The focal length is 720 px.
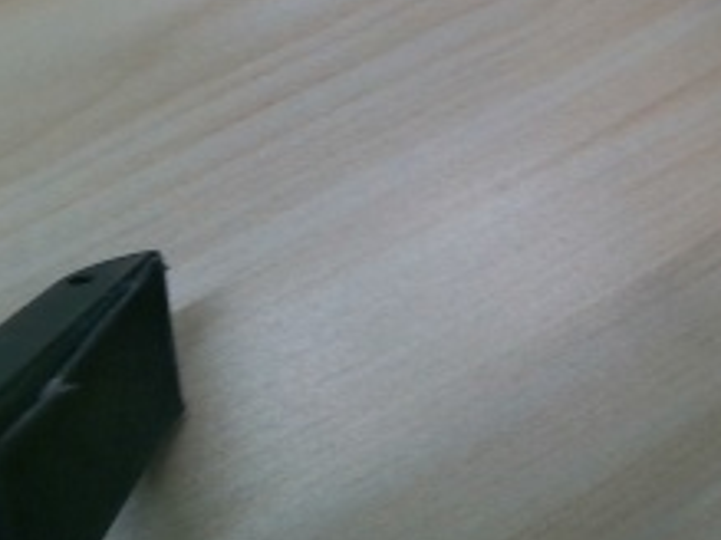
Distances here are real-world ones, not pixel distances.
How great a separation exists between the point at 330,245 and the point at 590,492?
0.172 ft

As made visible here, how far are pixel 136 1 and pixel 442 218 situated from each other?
0.219 ft

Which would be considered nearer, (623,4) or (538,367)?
(538,367)

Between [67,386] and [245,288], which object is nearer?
[67,386]

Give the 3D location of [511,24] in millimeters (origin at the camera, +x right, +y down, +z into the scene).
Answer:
(28, -44, 126)

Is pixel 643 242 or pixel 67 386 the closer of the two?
pixel 67 386

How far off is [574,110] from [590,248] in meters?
0.026

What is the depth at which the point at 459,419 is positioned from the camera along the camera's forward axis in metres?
0.103

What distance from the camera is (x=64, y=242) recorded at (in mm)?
112

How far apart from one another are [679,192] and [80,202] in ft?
0.316

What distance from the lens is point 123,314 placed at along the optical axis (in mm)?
77

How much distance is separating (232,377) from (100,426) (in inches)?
1.30

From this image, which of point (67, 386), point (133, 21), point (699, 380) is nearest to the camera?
point (67, 386)

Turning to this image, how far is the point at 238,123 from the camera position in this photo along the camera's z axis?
11.9cm

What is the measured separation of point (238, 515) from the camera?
99 millimetres

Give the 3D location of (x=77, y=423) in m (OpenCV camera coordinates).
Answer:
(-0.026, 0.014, 0.069)

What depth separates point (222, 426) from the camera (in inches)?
4.06

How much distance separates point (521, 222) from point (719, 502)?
0.164 feet

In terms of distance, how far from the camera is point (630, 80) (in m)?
0.121

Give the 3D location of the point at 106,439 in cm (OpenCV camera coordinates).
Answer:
(-2.5, 1.7, 7.5)

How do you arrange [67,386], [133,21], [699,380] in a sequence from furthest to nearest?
1. [133,21]
2. [699,380]
3. [67,386]

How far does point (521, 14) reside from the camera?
0.414 feet

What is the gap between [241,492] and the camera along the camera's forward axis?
100 mm
